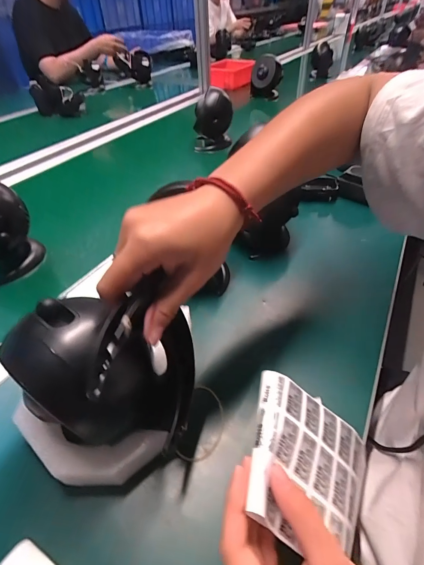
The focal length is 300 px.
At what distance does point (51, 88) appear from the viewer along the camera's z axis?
1.011 metres

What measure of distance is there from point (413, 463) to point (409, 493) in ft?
0.084

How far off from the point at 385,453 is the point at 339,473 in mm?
131

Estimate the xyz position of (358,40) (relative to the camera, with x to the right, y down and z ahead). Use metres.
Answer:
(0.962, -1.590, 1.952)

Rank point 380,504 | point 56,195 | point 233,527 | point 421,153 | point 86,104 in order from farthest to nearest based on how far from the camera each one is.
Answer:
point 86,104, point 56,195, point 380,504, point 421,153, point 233,527

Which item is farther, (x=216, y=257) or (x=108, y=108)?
(x=108, y=108)

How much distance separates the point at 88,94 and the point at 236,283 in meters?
1.376

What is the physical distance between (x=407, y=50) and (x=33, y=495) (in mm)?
1601

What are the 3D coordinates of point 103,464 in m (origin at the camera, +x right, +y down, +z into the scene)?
(-0.083, 0.139, 0.227)

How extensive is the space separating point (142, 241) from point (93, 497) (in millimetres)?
216

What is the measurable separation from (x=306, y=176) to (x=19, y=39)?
200.2cm

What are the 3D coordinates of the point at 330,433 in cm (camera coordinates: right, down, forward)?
(9.6, 12.2, 23.9)

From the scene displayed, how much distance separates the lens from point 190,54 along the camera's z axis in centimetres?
173.4

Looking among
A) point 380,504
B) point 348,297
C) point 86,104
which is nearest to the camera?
point 380,504

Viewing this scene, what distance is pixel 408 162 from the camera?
24.3 cm

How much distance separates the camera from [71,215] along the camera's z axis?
852 mm

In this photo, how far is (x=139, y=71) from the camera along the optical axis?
4.233 feet

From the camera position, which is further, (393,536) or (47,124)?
(47,124)

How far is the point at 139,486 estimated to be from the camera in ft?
0.821

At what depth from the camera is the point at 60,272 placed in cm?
85.5

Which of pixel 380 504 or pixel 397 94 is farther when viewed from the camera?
pixel 380 504

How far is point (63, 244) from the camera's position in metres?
0.854

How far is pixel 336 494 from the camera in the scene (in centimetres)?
21.6
